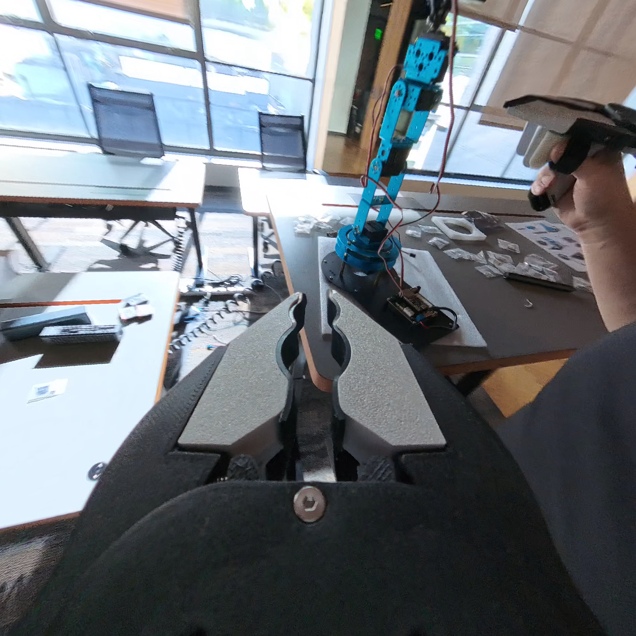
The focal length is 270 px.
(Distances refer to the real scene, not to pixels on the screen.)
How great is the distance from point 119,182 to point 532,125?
6.429 feet

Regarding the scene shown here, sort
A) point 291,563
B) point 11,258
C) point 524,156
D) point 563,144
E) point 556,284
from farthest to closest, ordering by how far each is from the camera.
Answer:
point 11,258 > point 556,284 > point 524,156 > point 563,144 > point 291,563

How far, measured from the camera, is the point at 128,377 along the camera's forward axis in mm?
678

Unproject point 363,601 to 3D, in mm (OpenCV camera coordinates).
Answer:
(7, 42, 40)

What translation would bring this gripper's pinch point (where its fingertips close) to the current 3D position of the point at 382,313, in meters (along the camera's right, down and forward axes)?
(0.111, 0.007, 0.305)

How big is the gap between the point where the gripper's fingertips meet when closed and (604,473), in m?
0.224

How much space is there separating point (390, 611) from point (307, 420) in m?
1.448

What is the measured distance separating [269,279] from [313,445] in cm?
134.9

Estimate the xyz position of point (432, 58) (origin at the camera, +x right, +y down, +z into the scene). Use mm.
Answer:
(131, -297, 305)

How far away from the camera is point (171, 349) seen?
1.570m

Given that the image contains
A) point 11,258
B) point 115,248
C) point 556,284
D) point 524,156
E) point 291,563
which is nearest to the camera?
point 291,563

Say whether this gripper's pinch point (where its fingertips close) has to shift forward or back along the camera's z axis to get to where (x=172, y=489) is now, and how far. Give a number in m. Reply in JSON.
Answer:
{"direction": "back", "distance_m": 0.097}

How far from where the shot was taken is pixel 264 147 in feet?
7.564

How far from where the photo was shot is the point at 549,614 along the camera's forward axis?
0.127 feet

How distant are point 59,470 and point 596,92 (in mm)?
6306

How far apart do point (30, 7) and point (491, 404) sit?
15.499ft

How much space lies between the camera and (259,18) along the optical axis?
2.603m

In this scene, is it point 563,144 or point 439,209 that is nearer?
point 563,144

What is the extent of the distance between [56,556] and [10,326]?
0.835 metres

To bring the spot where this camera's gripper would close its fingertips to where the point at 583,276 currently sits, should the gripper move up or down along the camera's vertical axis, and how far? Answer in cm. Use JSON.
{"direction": "up", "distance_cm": 9.5}

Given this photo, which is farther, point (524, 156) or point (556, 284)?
point (556, 284)

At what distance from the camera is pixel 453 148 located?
12.990 ft

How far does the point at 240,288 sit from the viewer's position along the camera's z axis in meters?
1.996

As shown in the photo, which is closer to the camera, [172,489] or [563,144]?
[172,489]

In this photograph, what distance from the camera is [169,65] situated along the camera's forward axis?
2.674 metres

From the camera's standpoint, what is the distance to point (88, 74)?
2590mm

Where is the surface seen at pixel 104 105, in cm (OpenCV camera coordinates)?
(-159.1, -158.1, 198.9)
